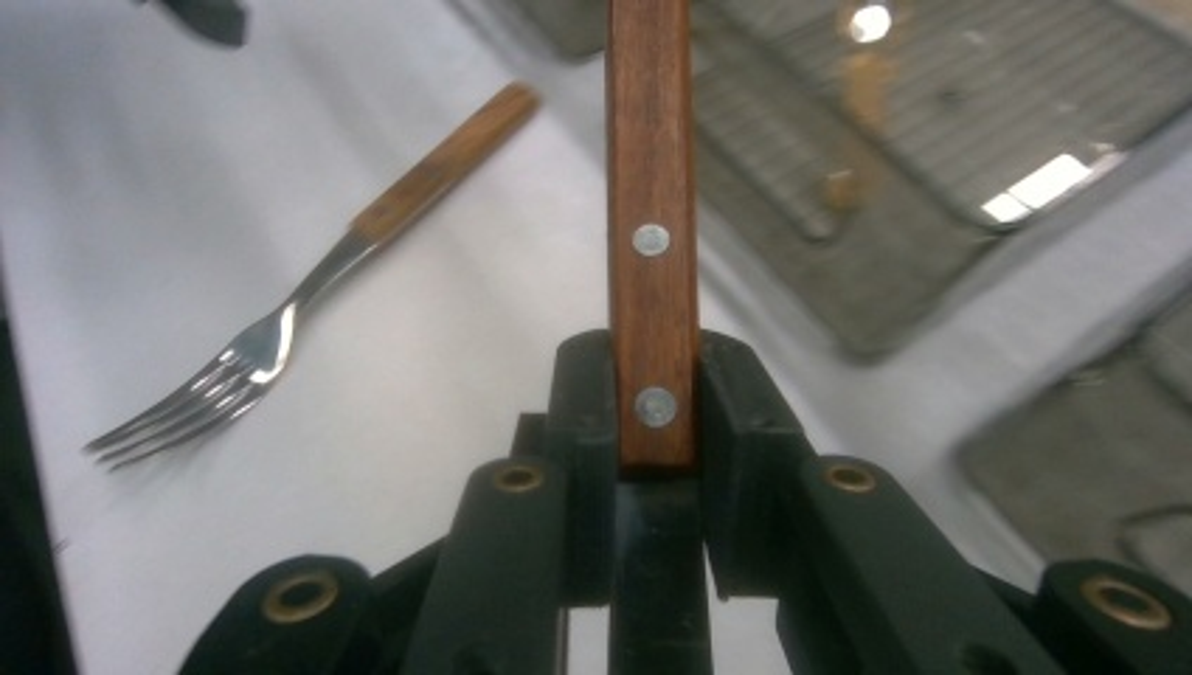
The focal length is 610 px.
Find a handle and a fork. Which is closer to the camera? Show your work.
Handle: at (465, 147), depth ≈ 24.2 cm
Fork: at (229, 386), depth ≈ 20.4 cm
Comparison: 20.4 < 24.2
Answer: fork
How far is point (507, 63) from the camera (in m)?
0.281
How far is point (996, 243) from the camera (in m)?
0.146
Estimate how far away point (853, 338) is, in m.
0.204
